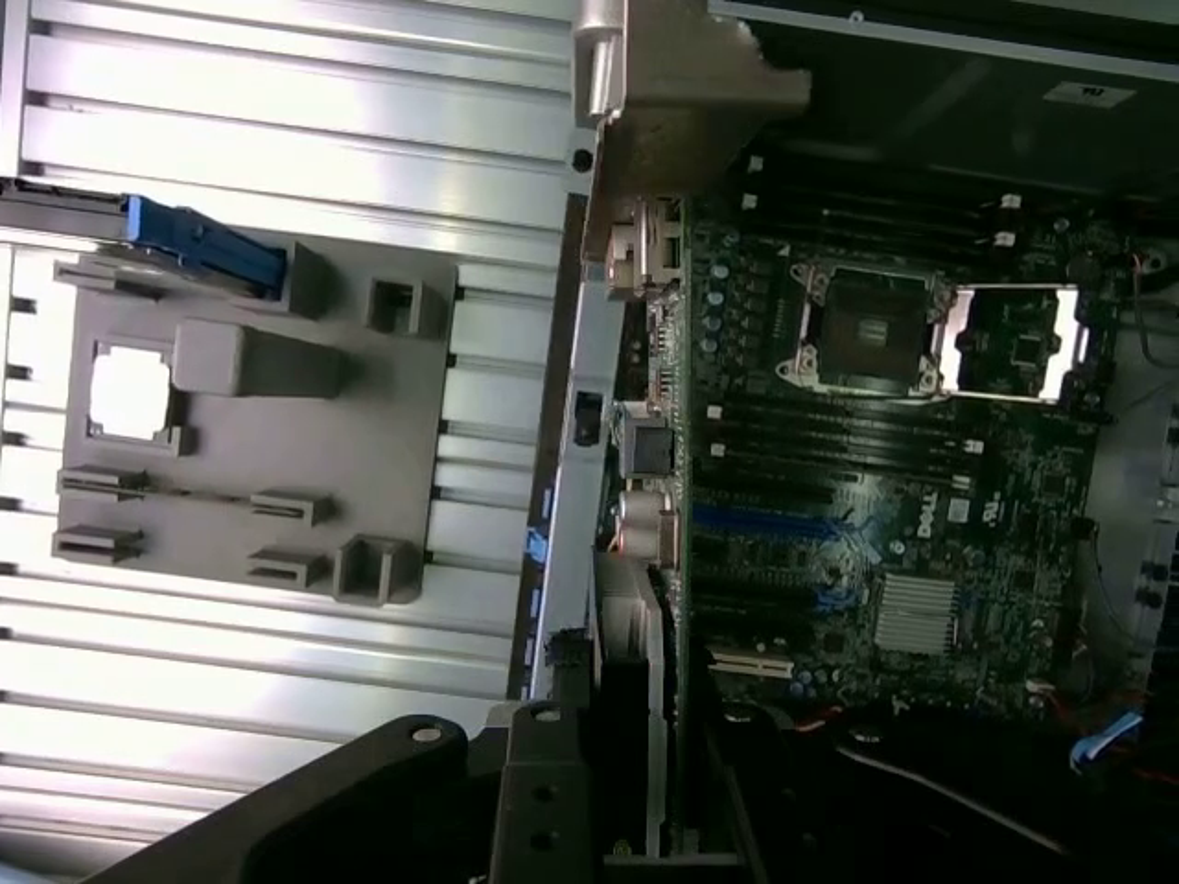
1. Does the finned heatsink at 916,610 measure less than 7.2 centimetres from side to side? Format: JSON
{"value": true}
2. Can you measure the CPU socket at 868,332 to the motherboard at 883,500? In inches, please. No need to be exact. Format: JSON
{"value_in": 4}
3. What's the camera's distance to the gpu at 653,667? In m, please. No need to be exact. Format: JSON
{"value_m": 0.12}
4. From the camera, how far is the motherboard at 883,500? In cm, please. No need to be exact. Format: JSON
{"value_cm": 42}
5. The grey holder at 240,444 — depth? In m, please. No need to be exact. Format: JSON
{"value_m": 0.43}
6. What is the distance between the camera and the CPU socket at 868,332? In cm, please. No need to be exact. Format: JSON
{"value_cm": 41}
